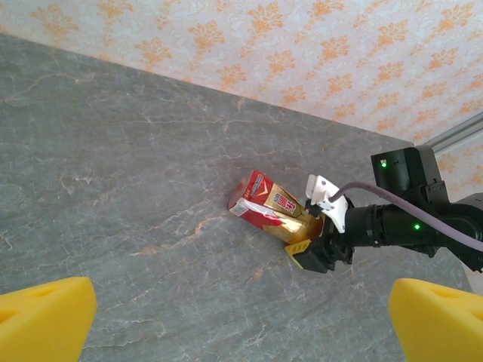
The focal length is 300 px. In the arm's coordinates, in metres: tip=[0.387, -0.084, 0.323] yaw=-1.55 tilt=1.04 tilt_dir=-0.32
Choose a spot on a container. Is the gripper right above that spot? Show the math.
Container: at (265, 211)
Going straight down, the gripper lands at: (111, 328)
Gap right in the picture ≈ 0.174 m
Gap up in the picture ≈ 0.154 m
Picture right, in the arm's axes = (cos(yaw), sin(yaw)) = (cos(-1.55), sin(-1.55)) = (0.021, -1.000)
Picture up, in the arm's axes = (-sin(yaw), cos(yaw)) = (1.000, 0.021)
Move = gap right · picture right + gap up · picture up = 0.174 · (0.021, -1.000) + 0.154 · (1.000, 0.021) = (0.158, -0.171) m
Target = tip + move = (0.387, -0.084) + (0.158, -0.171) = (0.545, -0.255) m
Distance to move = √(0.158² + (-0.171)²) = 0.233 m
Lined up (within 0.02 m)? 0.233 ≥ 0.02, so no
